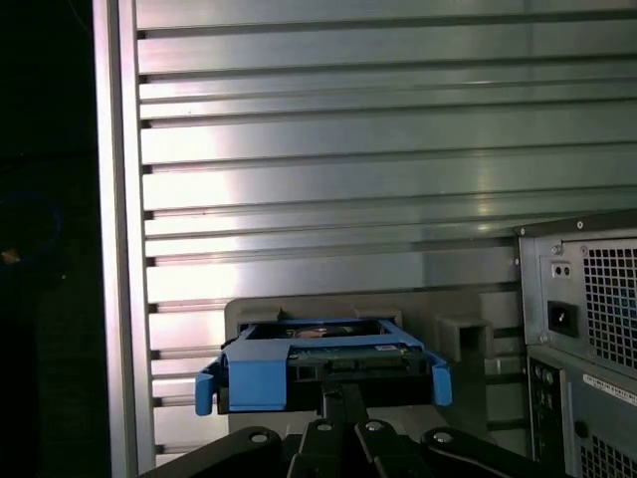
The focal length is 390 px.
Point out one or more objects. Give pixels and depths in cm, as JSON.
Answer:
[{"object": "disk", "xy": [318, 363], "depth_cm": 18.2}]

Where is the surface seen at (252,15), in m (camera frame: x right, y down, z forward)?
(-0.059, -0.201, 0.343)

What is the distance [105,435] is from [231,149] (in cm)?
111.8

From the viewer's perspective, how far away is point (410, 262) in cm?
33.9

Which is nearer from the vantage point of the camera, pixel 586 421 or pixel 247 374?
pixel 247 374

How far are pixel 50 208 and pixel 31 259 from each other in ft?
0.509

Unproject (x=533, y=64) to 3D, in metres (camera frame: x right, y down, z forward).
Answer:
(0.192, -0.160, 0.348)

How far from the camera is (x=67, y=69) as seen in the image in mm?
1140

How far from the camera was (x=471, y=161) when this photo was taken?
0.343 meters

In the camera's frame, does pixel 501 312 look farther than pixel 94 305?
No

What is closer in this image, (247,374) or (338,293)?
(247,374)

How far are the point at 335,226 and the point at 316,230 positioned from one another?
1.7 centimetres

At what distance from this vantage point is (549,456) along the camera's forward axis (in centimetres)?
30.3

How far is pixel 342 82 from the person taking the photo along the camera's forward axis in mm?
343

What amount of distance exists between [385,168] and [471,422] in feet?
0.748

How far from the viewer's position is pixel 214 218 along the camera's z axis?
0.337m

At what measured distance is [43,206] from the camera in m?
1.123

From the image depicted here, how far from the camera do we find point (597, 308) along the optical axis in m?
0.268
